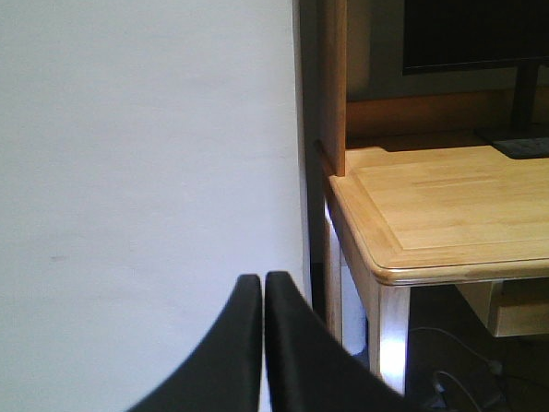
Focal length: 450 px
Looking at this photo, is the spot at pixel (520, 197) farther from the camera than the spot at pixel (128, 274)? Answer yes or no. No
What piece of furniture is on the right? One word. Desk
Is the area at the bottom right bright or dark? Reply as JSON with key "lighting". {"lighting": "dark"}
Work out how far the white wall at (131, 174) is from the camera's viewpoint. Around 774 millimetres
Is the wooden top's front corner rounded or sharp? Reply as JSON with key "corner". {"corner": "rounded"}
